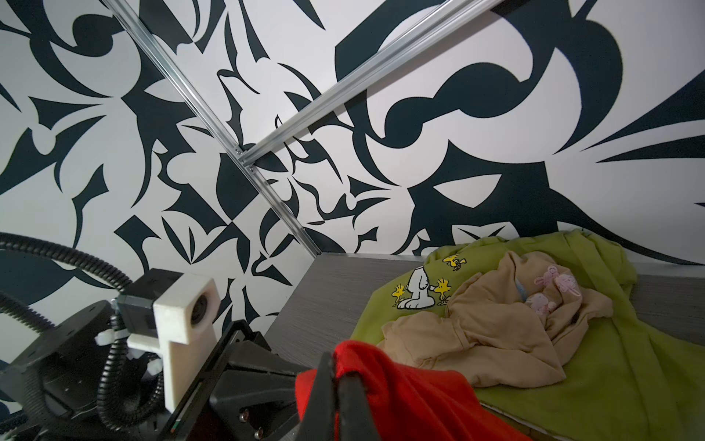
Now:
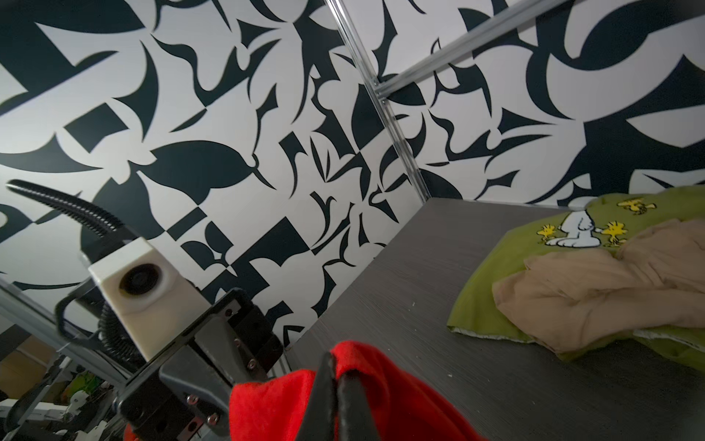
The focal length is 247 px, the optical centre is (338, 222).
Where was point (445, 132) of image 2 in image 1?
[312, 195]
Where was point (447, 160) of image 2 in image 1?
[322, 219]
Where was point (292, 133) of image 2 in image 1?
[134, 218]
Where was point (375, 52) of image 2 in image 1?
[229, 123]
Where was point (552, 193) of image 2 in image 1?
[407, 245]
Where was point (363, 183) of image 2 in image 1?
[242, 254]
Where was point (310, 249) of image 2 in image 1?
hidden
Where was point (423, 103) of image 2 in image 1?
[285, 170]
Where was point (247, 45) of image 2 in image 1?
[50, 126]
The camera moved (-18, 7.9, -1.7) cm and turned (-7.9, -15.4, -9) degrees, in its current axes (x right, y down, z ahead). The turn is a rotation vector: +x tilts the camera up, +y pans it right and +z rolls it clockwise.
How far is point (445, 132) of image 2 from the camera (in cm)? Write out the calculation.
Same point in image 1: (312, 195)
Lens distortion: small
Corrected for the turn = (312, 195) rotated by (7.9, 15.4, 9) degrees = (386, 161)
Parallax in x = 386 − 445 = -59 px
Pixels from centre = 386 − 338 = 48 px
Depth = (focal length × move right − pixels from centre × move ahead) / parallax = (247 × (-18) − 48 × (-1.7)) / (-59) = (-4446 − (-81.6)) / (-59) = -4364.4 / (-59) = 74.0 cm
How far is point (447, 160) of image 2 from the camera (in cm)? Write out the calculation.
Same point in image 1: (322, 219)
Lens distortion: small
Corrected for the turn = (322, 219) rotated by (7.9, 15.4, 9) degrees = (393, 187)
Parallax in x = 393 − 447 = -54 px
Pixels from centre = 393 − 338 = 55 px
Depth = (focal length × move right − pixels from centre × move ahead) / parallax = (247 × (-18) − 55 × (-1.7)) / (-54) = (-4446 − (-93.5)) / (-54) = -4352.5 / (-54) = 80.6 cm
